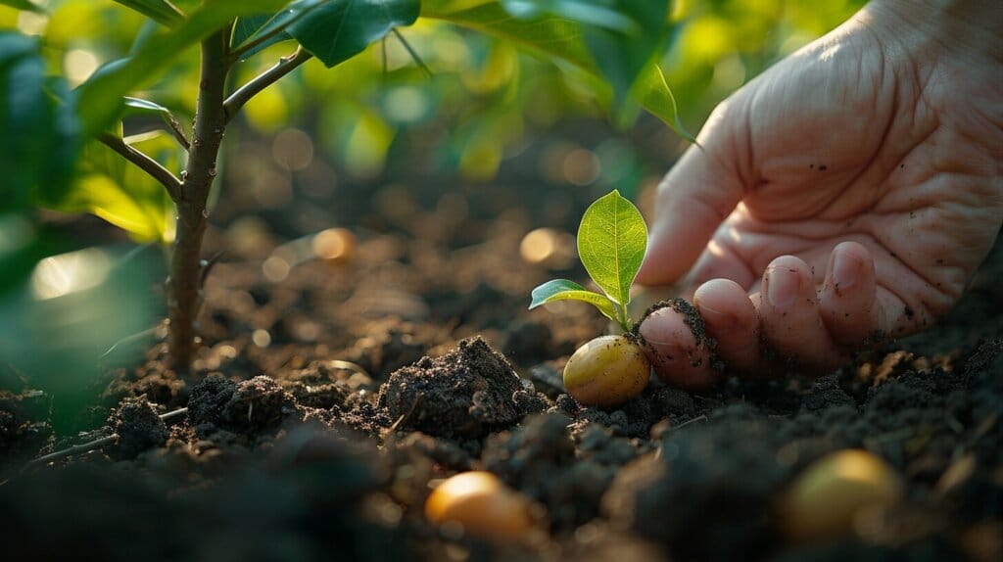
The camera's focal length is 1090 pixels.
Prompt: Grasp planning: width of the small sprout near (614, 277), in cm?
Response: about 3.4 cm

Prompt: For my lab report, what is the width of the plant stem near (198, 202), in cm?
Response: about 1.0 cm

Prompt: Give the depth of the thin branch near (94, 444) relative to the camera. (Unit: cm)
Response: about 35.9 cm

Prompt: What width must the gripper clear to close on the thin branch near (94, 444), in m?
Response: about 0.003 m

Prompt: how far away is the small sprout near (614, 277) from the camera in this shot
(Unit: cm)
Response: about 39.7 cm

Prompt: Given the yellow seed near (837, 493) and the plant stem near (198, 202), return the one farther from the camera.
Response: the plant stem

